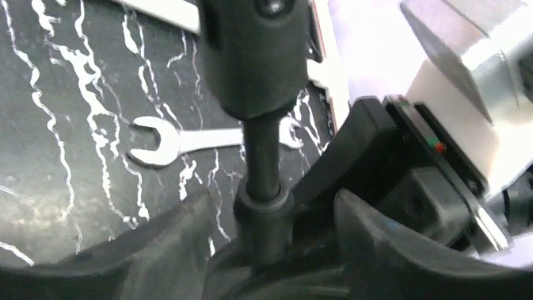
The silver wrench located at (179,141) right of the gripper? No
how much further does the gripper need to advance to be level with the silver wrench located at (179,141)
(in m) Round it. 0.14m
